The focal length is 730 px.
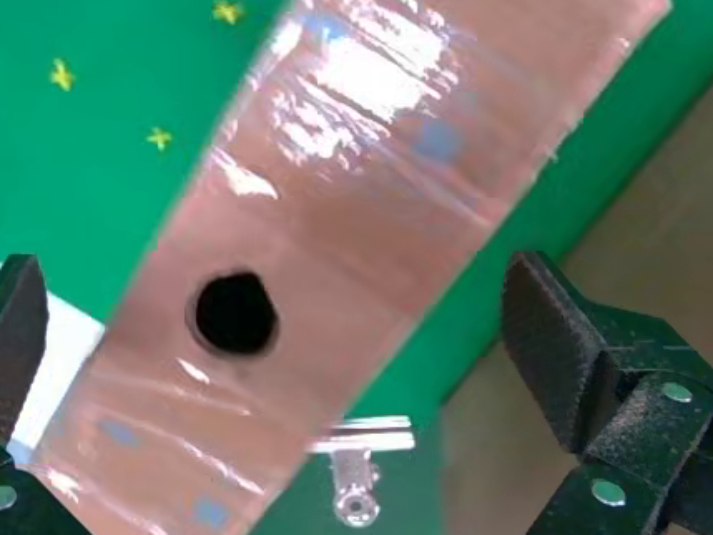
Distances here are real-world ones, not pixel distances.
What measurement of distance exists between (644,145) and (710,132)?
38 millimetres

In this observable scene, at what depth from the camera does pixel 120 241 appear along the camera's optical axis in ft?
1.34

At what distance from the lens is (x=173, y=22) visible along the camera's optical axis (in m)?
0.35

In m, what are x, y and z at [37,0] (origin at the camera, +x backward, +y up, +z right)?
(-0.351, 0.140, -0.166)

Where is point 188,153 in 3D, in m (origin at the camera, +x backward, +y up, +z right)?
(-0.383, 0.062, -0.091)

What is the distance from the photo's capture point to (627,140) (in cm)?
37.0

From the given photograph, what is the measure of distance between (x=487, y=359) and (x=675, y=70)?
0.17m

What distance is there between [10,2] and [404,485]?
1.196 ft

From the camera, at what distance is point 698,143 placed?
1.115 ft

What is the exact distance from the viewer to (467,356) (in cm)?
42.4

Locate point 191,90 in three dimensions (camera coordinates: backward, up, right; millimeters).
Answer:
(-368, 93, -86)

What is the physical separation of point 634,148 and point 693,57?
0.154 feet

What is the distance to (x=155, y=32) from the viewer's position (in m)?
0.35

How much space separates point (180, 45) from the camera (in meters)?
0.36

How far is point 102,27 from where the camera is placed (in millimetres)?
356

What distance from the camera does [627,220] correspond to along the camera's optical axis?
1.184ft
